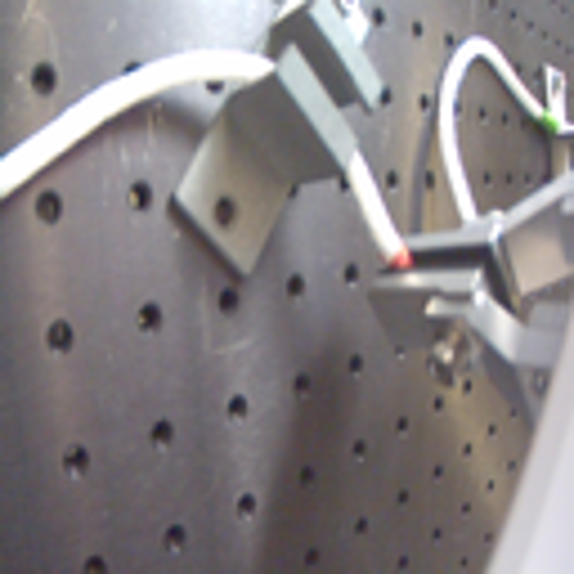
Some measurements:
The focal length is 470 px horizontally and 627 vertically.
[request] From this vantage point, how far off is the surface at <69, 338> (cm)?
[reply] 11.2 centimeters
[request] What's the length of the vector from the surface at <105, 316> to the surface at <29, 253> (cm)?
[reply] 2.3 centimeters
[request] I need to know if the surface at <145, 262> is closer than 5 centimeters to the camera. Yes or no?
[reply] no
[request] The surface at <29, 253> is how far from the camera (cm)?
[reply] 10.1 centimeters
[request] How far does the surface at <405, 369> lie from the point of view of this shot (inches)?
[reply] 7.2 inches
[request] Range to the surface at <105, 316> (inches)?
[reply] 4.5 inches
